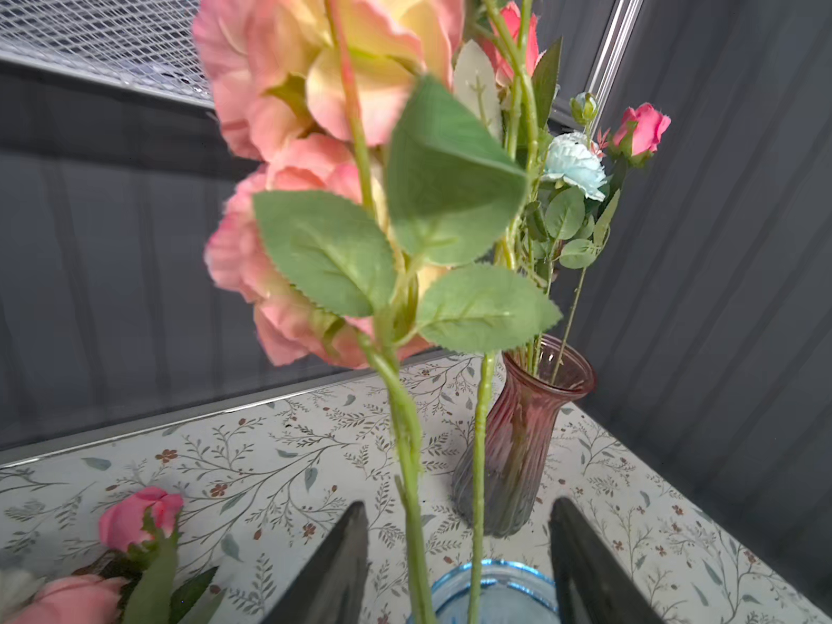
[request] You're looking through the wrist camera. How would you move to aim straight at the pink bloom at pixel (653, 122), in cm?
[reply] right 21.3, then up 9.2
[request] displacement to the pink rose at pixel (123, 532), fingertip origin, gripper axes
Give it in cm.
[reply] left 27.8, then down 19.4, then forward 13.0
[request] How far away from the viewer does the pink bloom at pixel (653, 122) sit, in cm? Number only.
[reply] 37.8
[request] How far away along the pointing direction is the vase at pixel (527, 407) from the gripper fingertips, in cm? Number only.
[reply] 21.6
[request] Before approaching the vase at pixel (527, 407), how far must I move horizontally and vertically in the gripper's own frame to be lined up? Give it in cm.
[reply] right 7.1, then down 14.6
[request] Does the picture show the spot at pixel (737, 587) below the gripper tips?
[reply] yes
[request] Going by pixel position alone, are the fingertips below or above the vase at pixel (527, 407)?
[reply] below
